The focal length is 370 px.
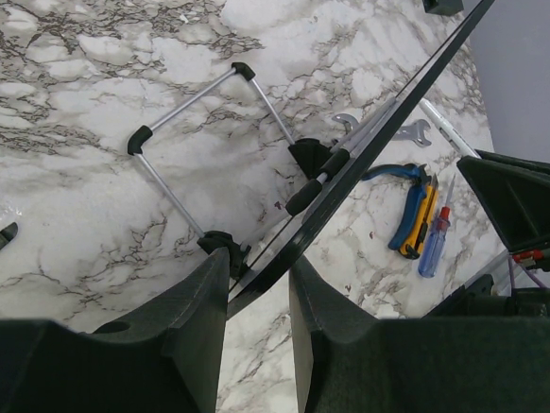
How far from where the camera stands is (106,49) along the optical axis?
291 mm

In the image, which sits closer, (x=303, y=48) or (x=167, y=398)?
(x=167, y=398)

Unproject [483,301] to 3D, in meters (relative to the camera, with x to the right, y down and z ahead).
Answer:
(0.319, 0.146, 0.560)

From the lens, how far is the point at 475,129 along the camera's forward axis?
704mm

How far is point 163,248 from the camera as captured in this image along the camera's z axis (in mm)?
300

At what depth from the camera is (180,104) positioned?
0.325 m

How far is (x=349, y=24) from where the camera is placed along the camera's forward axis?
494 millimetres

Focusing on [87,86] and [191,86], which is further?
[191,86]

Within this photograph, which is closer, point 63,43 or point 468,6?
point 63,43

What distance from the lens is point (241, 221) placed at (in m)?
0.350

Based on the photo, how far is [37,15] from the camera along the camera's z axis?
0.866 ft

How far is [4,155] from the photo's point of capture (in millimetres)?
241

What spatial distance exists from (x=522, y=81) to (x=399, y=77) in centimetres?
33.6

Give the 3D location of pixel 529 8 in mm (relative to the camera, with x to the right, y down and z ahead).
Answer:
(470, -364, 679)

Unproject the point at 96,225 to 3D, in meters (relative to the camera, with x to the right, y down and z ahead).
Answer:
(-0.131, 0.014, 0.271)

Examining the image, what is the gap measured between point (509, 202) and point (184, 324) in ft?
0.958

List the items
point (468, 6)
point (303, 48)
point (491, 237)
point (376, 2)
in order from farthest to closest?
point (468, 6)
point (491, 237)
point (376, 2)
point (303, 48)

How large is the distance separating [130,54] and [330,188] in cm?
25.1

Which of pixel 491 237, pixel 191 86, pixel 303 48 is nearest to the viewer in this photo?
pixel 191 86

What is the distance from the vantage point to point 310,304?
0.290 feet

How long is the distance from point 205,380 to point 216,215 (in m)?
0.246

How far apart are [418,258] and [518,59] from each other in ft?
1.628

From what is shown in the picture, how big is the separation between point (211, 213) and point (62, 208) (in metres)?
0.117
